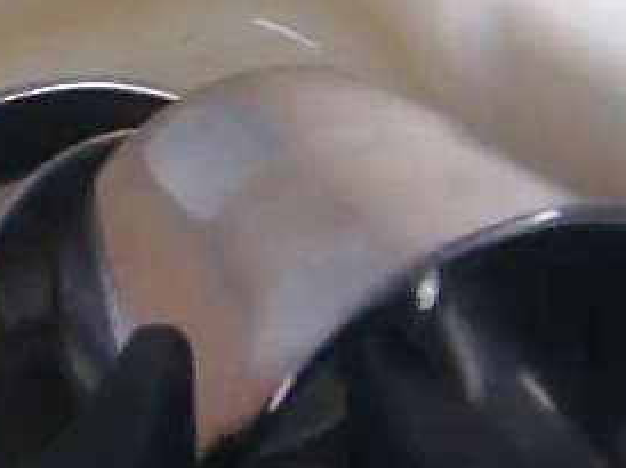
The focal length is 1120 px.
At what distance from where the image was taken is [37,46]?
298 millimetres

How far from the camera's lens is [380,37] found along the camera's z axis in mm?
289

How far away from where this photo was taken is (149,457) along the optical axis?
0.310ft

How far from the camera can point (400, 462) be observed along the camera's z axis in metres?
0.10

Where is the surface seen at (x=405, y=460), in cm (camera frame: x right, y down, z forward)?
(0.7, 1.8, 9.4)

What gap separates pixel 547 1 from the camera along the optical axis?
19.0cm

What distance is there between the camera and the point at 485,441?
95 mm

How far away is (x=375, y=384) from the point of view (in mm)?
105

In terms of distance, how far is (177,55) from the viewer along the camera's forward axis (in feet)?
1.01

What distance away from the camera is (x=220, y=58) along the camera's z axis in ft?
1.01
